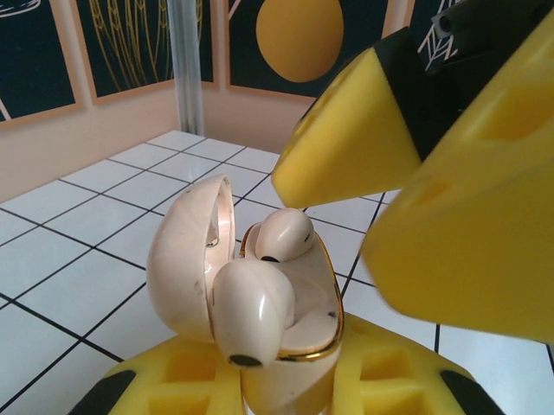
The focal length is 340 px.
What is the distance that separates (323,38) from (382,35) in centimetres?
10.7

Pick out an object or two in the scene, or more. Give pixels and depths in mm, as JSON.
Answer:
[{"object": "pale-pink charging case", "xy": [303, 294], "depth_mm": 76}]

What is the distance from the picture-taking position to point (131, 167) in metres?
0.622

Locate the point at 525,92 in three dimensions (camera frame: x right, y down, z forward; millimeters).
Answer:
(34, -16, 46)

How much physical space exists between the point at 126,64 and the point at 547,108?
71.8 cm

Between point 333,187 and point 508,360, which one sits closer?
point 333,187

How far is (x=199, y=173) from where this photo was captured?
0.613m

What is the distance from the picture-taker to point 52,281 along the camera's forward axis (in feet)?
1.221

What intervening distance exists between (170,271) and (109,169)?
2.020 feet

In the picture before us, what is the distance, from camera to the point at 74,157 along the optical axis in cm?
58.7

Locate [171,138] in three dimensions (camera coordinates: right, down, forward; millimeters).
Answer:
(-227, -155, 750)

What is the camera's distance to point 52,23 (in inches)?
19.69

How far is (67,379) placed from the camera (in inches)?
11.02

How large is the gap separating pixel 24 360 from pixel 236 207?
0.310 m

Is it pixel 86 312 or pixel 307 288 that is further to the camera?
pixel 86 312

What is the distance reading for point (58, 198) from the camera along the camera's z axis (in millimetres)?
519

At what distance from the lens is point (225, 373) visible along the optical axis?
0.213 feet
